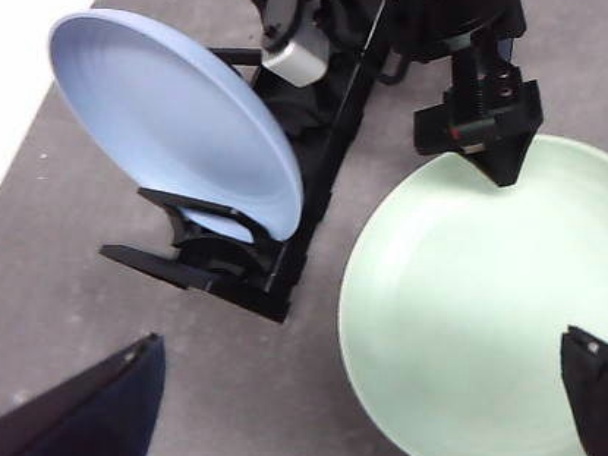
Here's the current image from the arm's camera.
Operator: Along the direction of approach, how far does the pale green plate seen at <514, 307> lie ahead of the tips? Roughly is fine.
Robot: 226 mm
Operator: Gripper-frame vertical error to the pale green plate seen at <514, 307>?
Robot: 110 mm down
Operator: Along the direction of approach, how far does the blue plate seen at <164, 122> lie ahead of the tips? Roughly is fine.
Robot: 346 mm
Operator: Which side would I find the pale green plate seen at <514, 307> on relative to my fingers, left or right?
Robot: right
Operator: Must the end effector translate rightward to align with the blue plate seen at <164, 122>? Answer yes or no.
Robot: no
